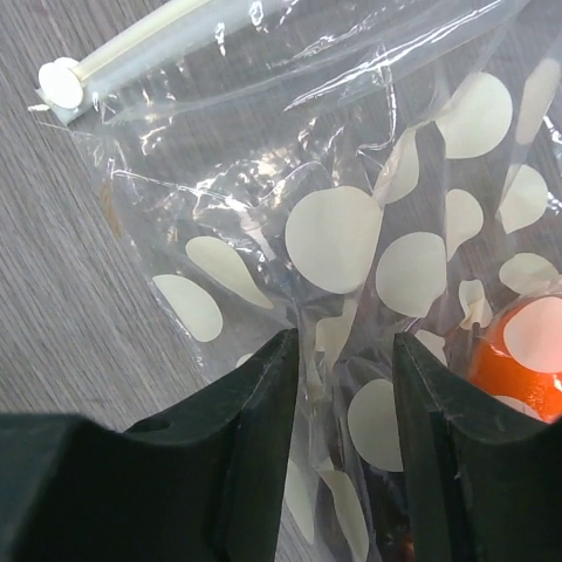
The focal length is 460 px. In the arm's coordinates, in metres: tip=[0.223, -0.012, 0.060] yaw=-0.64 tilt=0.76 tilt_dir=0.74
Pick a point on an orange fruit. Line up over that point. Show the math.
Orange fruit: pixel (559, 354)
Spot straight below the gripper: (324, 311)
Gap right in the image ~ 0.075 m
Gap up in the image ~ -0.008 m
Image right, in the arm's axes = (cos(yaw), sin(yaw)) = (cos(-0.64), sin(-0.64)) = (0.802, -0.597)
Image up, in the arm's axes = (-sin(yaw), cos(yaw)) = (0.597, 0.802)
Move = gap right * image right + gap up * image up = 0.075 * (0.802, -0.597) + (-0.008) * (0.597, 0.802) = (0.055, -0.051) m
Target = tip + move = (0.223, -0.012) + (0.055, -0.051) = (0.278, -0.063) m
Distance to move = sqrt(0.055**2 + (-0.051)**2) = 0.075 m
Already lined up (within 0.02 m)? 0.075 >= 0.02, so no
